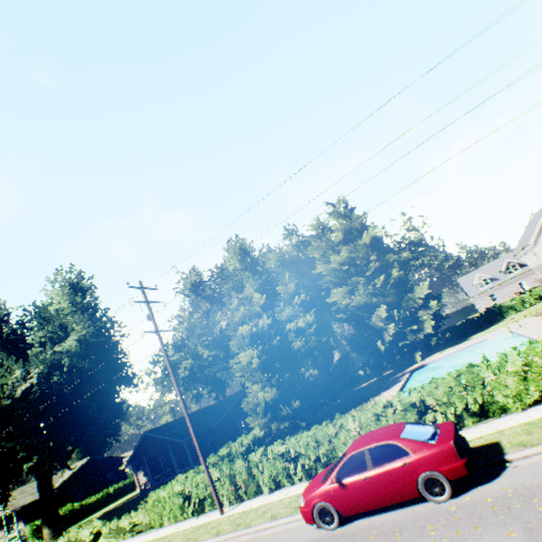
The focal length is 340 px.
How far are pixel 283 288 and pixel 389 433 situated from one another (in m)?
34.2

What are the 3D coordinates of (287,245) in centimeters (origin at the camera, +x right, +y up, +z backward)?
(340, 500, -7349)

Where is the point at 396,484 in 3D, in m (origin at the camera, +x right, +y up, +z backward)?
(3.07, -5.30, -8.24)

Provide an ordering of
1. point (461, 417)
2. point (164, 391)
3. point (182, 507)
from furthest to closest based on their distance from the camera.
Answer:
point (164, 391)
point (182, 507)
point (461, 417)

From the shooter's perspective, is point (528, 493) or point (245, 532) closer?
point (528, 493)

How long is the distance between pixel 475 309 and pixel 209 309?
63.1 m

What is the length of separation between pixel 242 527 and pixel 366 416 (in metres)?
6.01

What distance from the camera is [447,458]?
7.87m

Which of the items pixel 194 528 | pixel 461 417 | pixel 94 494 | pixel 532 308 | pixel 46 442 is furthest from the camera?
pixel 94 494

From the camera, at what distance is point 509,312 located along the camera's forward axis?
45978 mm

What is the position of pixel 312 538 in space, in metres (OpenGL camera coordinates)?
(1.10, -7.23, -8.87)

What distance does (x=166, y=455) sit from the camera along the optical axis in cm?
4042

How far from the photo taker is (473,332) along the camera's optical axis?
47053 mm

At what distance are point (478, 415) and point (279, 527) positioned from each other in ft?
26.9

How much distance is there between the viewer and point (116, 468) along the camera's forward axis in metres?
49.3

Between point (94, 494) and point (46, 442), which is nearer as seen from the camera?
point (46, 442)

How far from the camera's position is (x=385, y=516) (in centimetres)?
828

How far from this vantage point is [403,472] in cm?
819

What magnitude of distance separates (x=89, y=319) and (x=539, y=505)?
3563 centimetres

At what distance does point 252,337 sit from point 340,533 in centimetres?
2105

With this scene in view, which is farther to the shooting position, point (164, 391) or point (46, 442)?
point (164, 391)

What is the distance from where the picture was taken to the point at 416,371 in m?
36.8

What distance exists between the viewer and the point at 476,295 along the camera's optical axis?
64502 millimetres
